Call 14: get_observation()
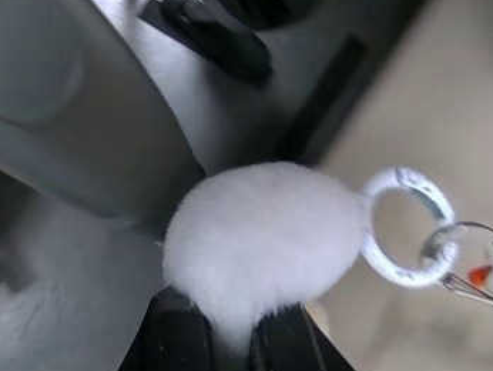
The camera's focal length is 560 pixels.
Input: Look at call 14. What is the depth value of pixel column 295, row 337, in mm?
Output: approximately 74mm
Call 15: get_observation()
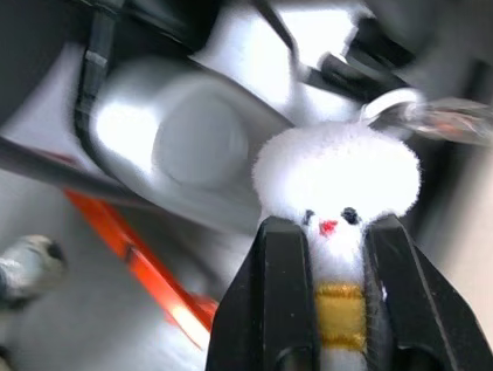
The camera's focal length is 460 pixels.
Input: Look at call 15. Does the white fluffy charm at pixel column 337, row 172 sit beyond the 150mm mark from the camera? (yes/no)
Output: no
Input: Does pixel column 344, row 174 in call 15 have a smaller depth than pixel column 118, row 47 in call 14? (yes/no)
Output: yes
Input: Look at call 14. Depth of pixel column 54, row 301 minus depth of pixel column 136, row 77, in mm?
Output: approximately 500mm
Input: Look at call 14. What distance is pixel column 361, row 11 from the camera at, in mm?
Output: approximately 908mm
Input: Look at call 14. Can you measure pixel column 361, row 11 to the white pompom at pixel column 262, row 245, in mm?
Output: approximately 885mm
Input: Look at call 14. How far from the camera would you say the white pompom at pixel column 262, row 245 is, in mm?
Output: approximately 80mm
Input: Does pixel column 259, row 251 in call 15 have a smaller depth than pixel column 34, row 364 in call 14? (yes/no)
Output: yes
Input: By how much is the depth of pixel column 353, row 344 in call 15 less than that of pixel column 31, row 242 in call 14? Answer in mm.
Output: 732mm
